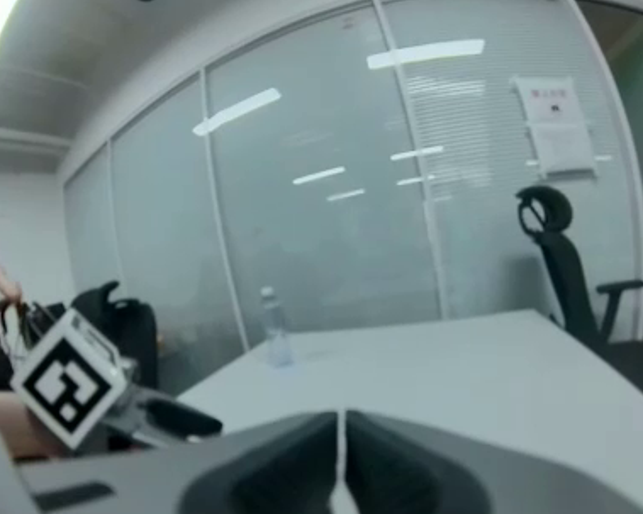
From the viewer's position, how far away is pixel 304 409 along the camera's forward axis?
455 mm

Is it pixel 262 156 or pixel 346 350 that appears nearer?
pixel 346 350

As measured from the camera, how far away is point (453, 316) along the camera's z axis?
1.041 m

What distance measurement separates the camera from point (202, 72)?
1419mm

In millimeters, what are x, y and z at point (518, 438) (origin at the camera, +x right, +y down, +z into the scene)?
(272, 245, 239)

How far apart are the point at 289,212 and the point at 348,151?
16.12 inches

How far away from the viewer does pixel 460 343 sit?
23.49 inches

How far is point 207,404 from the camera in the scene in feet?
1.739

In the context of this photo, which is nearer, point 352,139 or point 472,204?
point 472,204

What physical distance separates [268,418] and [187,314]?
135.7 centimetres

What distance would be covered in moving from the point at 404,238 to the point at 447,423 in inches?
34.23

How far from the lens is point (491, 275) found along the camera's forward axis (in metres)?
0.983

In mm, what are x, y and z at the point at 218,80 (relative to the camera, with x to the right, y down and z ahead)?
(-641, -1097, 1400)

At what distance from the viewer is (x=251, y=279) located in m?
1.373

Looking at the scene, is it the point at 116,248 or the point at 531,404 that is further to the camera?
the point at 116,248

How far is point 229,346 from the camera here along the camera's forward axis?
1.457 metres

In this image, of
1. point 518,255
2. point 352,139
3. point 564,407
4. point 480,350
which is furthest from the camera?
point 352,139

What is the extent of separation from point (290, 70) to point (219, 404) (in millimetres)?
1529

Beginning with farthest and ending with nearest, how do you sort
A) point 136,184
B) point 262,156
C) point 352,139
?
point 136,184 > point 262,156 > point 352,139

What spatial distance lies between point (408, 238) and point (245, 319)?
98.4cm

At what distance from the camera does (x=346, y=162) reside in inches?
46.06

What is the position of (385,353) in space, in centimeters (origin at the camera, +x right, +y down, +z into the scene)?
(17.6, 26.3, 64.9)

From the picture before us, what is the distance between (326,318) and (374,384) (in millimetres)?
744
